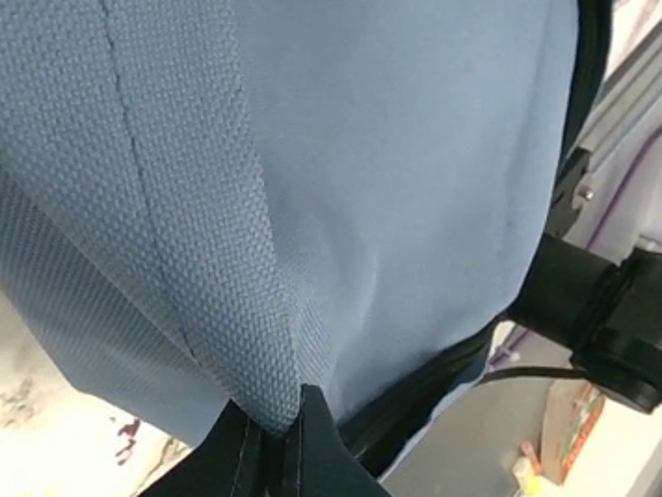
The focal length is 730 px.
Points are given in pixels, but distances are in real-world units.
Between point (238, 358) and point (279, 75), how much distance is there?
0.427 ft

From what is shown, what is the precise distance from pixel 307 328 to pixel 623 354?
0.772ft

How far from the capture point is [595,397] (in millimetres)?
864

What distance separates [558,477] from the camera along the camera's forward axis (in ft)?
2.92

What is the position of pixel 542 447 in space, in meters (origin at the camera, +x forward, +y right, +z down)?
(0.852, 0.250, 0.236)

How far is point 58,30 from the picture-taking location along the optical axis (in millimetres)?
95

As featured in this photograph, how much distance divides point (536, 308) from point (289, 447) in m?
0.38

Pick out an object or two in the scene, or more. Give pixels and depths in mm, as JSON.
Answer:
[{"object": "blue fabric", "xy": [328, 94], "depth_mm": 236}]

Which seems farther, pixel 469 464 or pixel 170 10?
pixel 469 464

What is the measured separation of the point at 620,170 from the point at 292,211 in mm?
462

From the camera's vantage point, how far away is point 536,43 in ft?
1.02

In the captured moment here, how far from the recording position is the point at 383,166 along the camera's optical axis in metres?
0.27

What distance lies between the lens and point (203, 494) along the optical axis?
0.09 meters

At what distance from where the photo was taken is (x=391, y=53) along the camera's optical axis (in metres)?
0.25

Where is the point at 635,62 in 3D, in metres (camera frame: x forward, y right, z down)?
(0.544, 0.221, -0.134)

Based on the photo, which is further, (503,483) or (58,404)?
(503,483)

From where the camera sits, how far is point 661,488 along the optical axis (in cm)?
228.1
